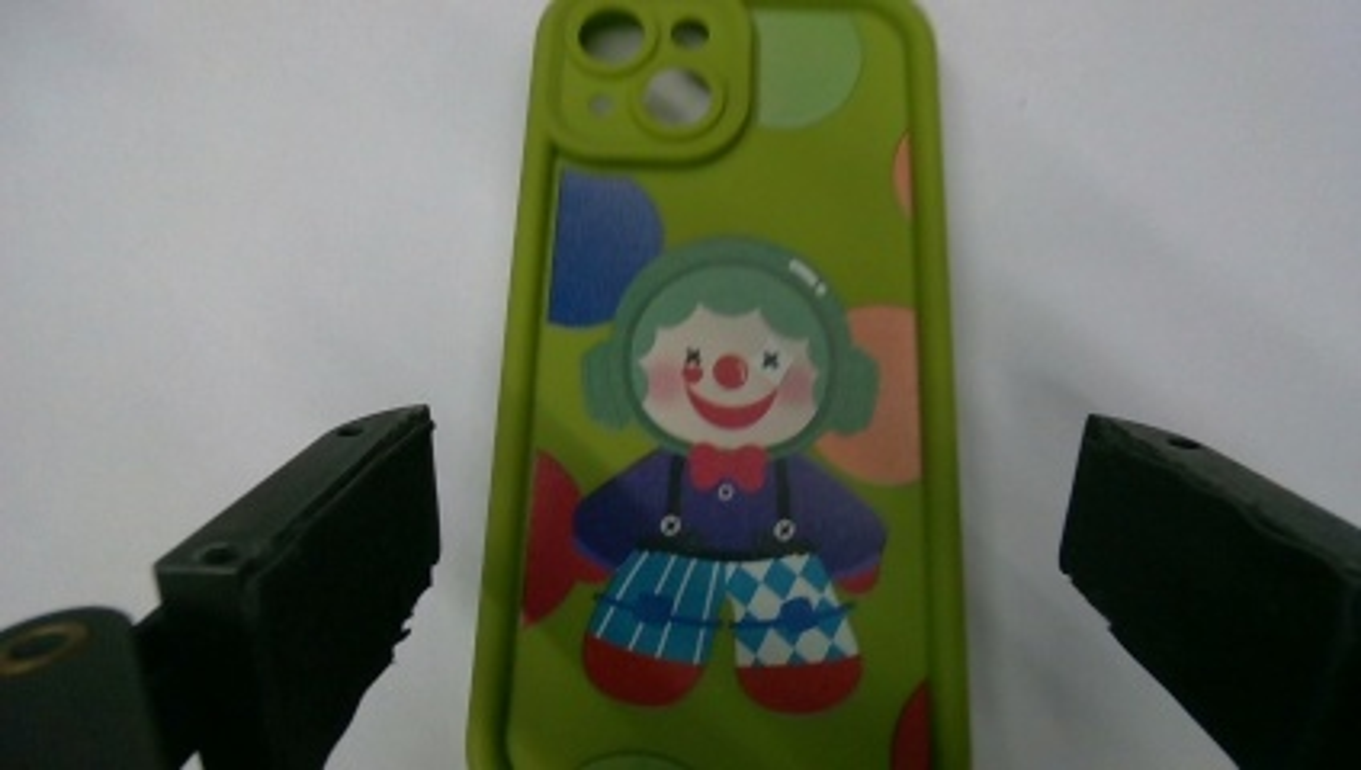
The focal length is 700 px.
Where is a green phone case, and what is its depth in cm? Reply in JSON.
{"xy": [720, 624], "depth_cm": 10.6}
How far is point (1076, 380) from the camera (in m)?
0.123
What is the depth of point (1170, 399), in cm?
12.2
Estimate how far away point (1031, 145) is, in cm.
13.4
